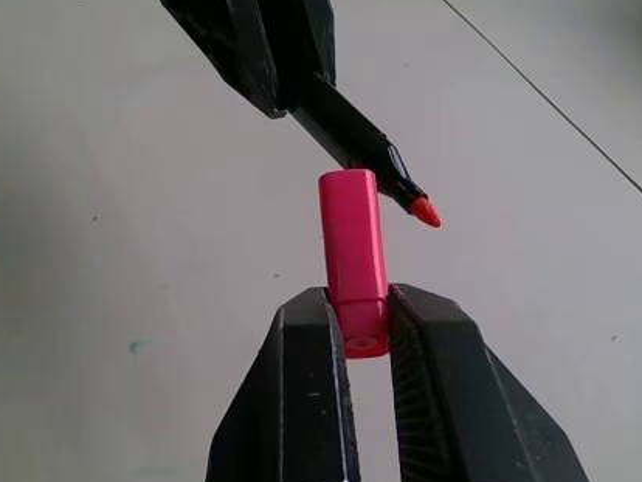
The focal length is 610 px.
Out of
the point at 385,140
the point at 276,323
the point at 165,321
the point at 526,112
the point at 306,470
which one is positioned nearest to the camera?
the point at 306,470

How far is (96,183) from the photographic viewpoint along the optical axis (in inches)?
9.37

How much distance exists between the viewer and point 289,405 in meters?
0.066

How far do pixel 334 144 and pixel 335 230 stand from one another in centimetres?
3.7

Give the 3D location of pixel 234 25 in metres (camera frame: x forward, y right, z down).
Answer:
(0.129, -0.018, -0.045)

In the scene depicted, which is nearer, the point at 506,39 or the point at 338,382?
the point at 338,382

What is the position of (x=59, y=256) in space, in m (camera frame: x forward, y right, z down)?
(0.213, -0.094, 0.005)

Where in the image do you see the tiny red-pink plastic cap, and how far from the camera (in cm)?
[355, 259], 10.1 cm

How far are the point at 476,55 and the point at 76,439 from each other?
259 millimetres

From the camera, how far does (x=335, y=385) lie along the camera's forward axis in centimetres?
6.8

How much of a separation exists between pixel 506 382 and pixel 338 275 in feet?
0.117

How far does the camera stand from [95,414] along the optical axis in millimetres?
175

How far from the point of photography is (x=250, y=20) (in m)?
0.130

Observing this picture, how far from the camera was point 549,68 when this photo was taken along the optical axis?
0.316 metres

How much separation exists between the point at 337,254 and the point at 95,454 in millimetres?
111

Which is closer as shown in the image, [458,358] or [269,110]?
[458,358]

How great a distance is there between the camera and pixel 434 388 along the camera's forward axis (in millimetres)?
68

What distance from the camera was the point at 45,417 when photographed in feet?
0.569
